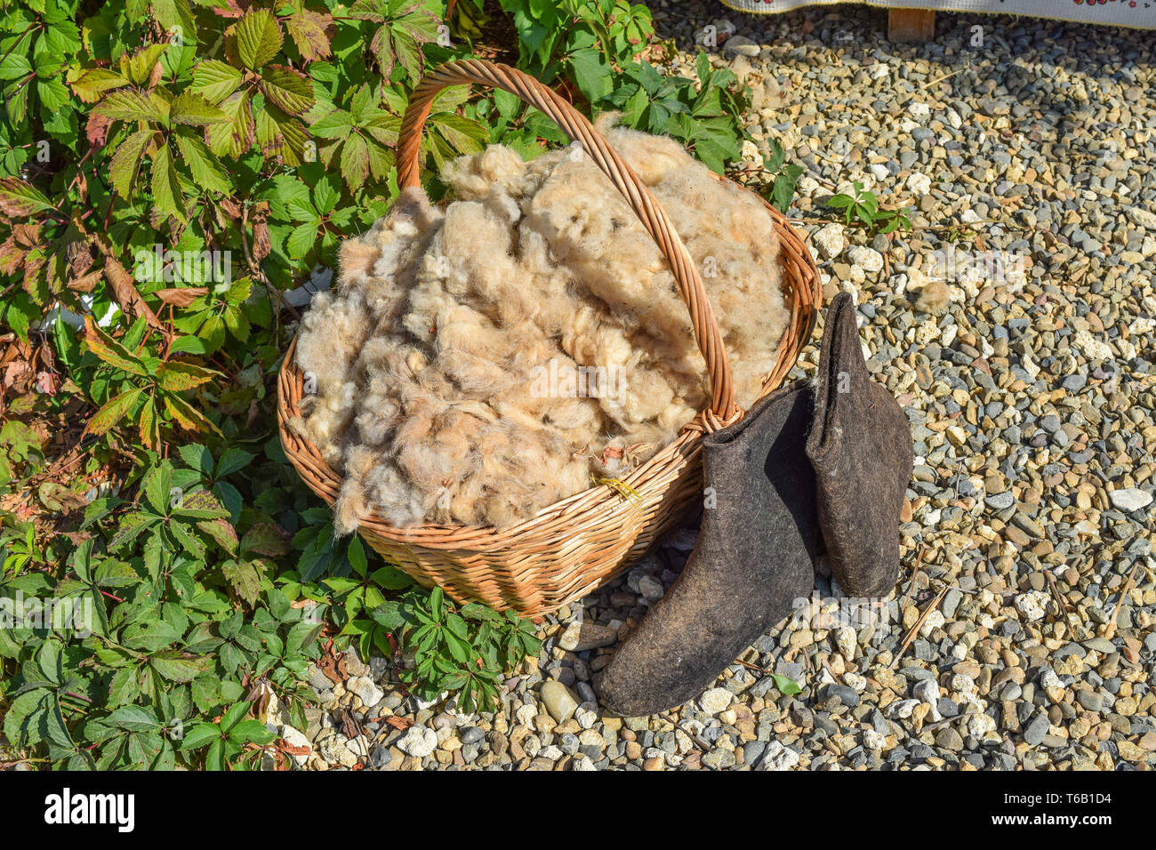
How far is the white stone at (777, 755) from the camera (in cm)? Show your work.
Opposite edges: (758, 763), (798, 763)
Real size ≈ 8.6 cm
Size in pixels = 798 − 758 = 40 px
Focal length ≈ 910 px
Distance from the camera = focal length × real size ÷ size in pixels = 910 × 8.6 ÷ 40 = 195.7 cm
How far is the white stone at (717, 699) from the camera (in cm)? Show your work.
Opposite edges: (698, 700), (732, 700)
Real size ≈ 7.6 cm
Size in pixels = 732 − 698 = 34 px
Distance from the camera = focal length × real size ÷ size in pixels = 910 × 7.6 ÷ 34 = 203.4 cm
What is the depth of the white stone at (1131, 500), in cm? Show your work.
Opposite edges: (1111, 502), (1152, 497)
Real size ≈ 10.3 cm
Size in pixels = √((1152 − 1111)² + (502 − 497)²) = 41 px
Distance from the camera = focal length × real size ÷ size in pixels = 910 × 10.3 ÷ 41 = 228.6 cm
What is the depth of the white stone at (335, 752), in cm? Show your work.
Opposite edges: (320, 753), (356, 753)
Real size ≈ 8.1 cm
Size in pixels = 356 − 320 = 36 px
Distance from the camera = focal length × real size ÷ size in pixels = 910 × 8.1 ÷ 36 = 204.8 cm
